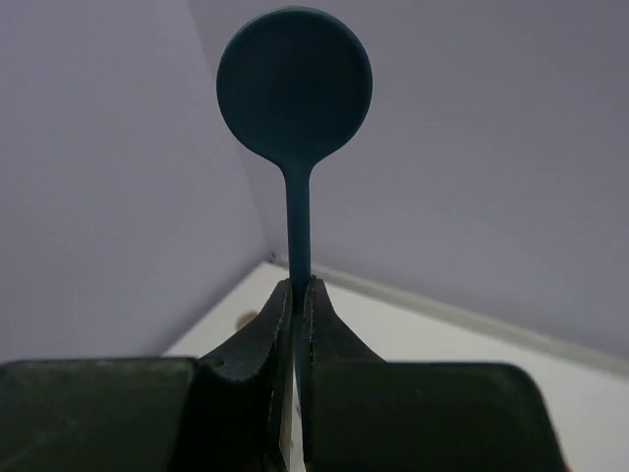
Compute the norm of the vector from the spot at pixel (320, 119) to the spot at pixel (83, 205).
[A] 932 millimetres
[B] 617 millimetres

B

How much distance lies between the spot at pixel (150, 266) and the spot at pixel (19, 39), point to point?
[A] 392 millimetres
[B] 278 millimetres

A

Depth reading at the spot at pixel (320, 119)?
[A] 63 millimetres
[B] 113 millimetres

B

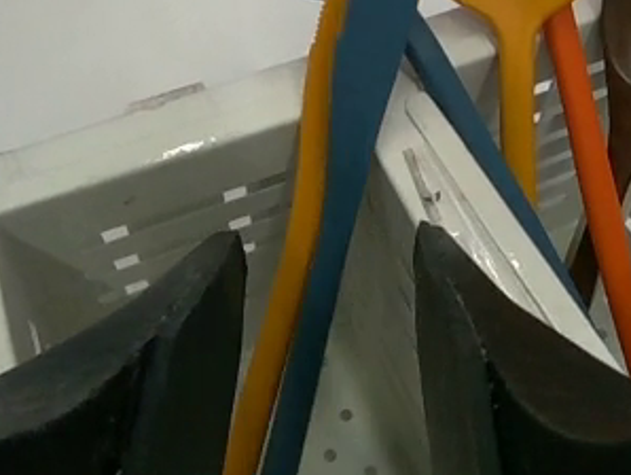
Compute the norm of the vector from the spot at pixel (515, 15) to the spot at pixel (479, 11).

8 millimetres

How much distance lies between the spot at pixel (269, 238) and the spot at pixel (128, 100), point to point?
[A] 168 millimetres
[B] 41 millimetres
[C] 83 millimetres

A

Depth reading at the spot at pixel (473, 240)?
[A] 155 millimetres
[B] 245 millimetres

A

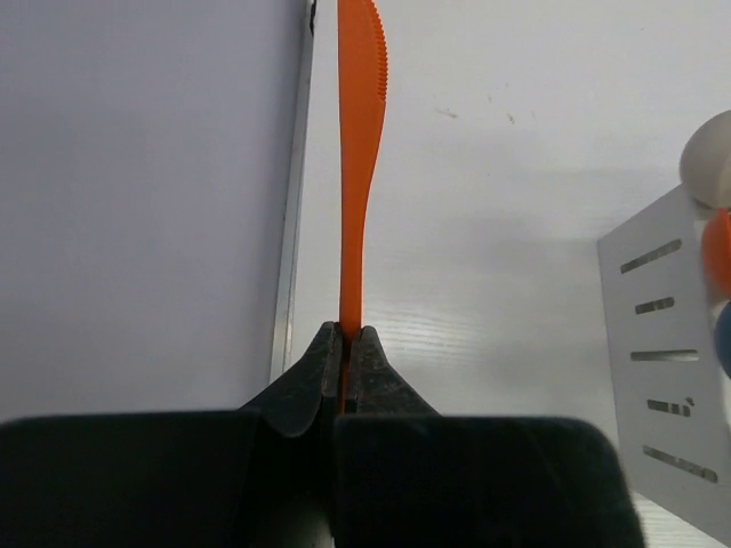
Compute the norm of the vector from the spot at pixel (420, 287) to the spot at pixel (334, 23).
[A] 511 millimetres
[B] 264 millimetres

B

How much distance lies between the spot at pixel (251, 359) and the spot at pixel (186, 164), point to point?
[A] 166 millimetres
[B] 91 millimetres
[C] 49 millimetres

A

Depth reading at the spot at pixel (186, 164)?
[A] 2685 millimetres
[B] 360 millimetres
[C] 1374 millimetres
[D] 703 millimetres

B

